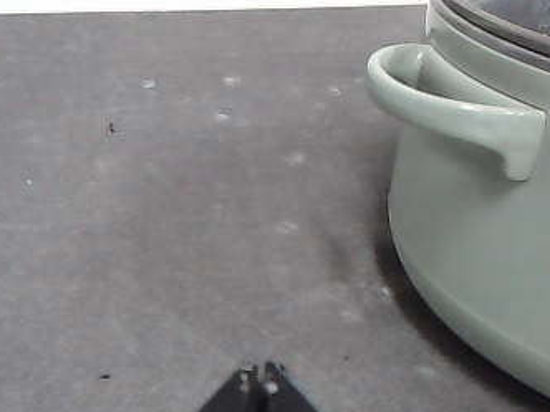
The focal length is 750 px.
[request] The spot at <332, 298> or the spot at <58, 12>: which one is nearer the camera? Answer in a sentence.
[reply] The spot at <332, 298> is closer.
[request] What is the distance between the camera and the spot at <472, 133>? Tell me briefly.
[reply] Somewhere near 0.242 meters.
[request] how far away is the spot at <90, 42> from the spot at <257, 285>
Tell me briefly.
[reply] Somewhere around 0.386 meters.
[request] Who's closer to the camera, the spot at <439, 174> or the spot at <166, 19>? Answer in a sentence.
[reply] I'd say the spot at <439, 174>.
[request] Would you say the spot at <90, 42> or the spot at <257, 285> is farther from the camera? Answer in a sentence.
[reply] It would be the spot at <90, 42>.
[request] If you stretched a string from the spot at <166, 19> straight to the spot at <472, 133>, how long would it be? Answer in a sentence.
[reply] That's roughly 0.532 meters.
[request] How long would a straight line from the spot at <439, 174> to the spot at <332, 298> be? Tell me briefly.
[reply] Somewhere around 0.095 meters.
